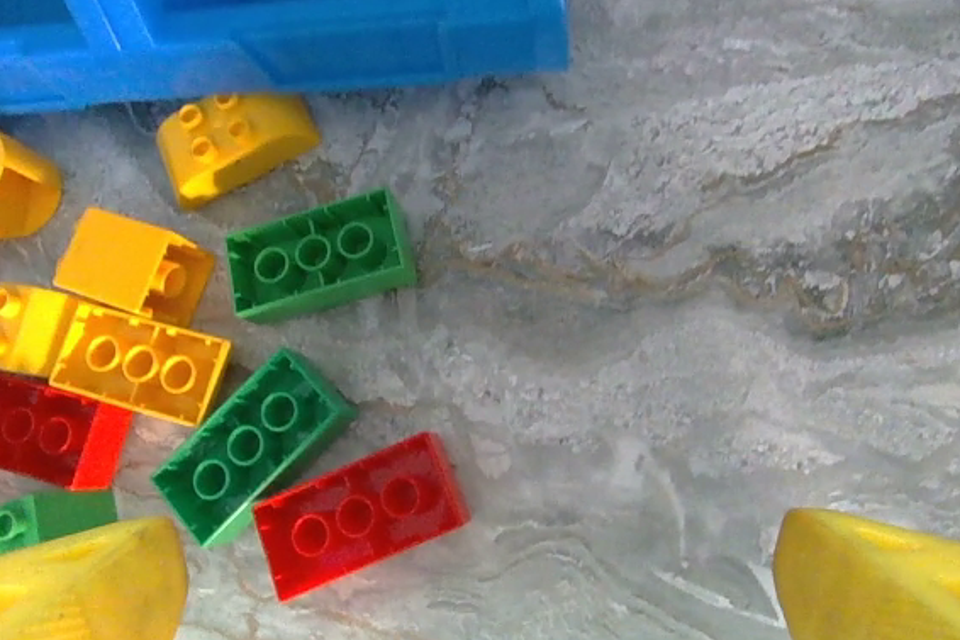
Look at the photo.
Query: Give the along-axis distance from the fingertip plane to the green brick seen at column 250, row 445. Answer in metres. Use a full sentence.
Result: Depth-wise, along the approach, the green brick seen at column 250, row 445 lies in front of the fingers by 0.116 m.
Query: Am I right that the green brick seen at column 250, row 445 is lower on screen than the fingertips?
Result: No.
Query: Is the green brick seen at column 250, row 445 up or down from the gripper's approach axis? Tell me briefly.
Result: It's down in the gripper's frame.
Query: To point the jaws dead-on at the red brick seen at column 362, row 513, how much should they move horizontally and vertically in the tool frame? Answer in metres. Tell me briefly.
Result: Move 0.037 m left and 0.084 m down.
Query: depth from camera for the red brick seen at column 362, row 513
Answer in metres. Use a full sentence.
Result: The distance from the camera to the red brick seen at column 362, row 513 is 0.215 m.
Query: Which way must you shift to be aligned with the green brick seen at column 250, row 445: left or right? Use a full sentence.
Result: With respect to the fingers, the green brick seen at column 250, row 445 is located on the left.
